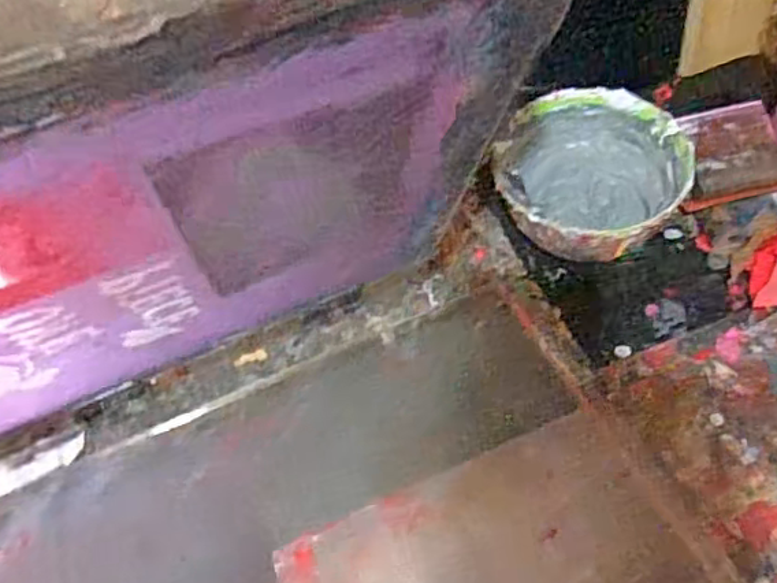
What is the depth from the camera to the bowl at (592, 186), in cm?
71.2
